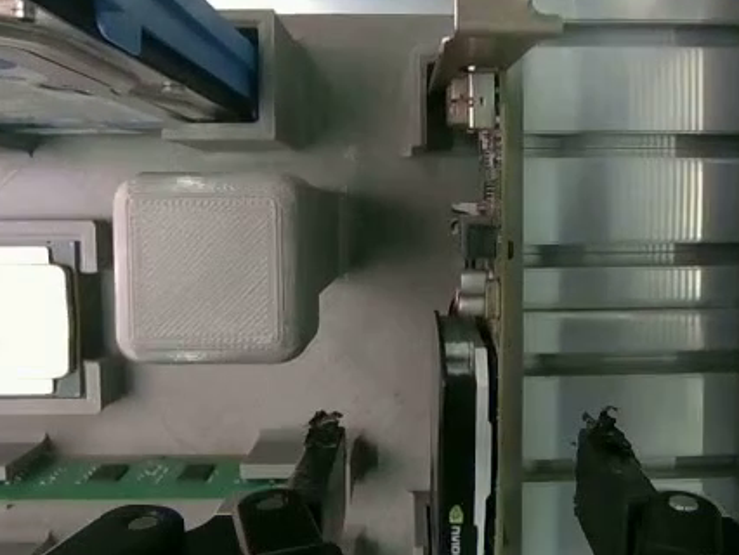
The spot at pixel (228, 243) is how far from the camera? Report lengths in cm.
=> Roughly 10.2cm.
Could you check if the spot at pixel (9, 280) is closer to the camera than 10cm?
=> No
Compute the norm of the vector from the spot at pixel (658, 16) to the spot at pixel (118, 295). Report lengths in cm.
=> Close to 21.1cm.
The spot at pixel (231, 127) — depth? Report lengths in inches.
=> The camera is 7.9in from the spot at pixel (231, 127).
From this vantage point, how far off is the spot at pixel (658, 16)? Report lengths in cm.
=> Maybe 23.1cm.
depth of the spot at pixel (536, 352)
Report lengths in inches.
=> It's roughly 9.7in from the lens.
